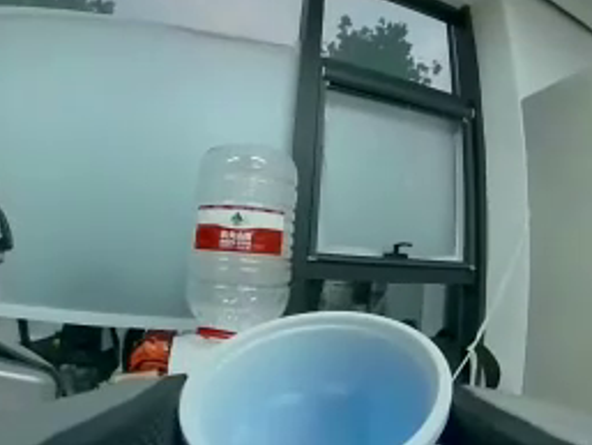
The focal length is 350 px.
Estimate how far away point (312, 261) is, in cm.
127.5
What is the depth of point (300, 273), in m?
1.256
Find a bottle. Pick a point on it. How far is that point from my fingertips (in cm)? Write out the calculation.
Where the fingertips would meet: pixel (294, 384), depth ≈ 10.7 cm
Bottle: pixel (247, 185), depth ≈ 72.3 cm
Ahead = object depth − fingertip depth = 72.3 − 10.7 = 61.6 cm
Right of the fingertips ≈ -13.6 cm
Down from the fingertips ≈ -12.5 cm
Total distance = √(ahead² + right² + down²) = √(61.6² + (-13.6)² + (-12.5)²) = 64.3 cm
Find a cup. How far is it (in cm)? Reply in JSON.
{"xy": [314, 413], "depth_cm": 10.5}
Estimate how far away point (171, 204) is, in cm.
119.4
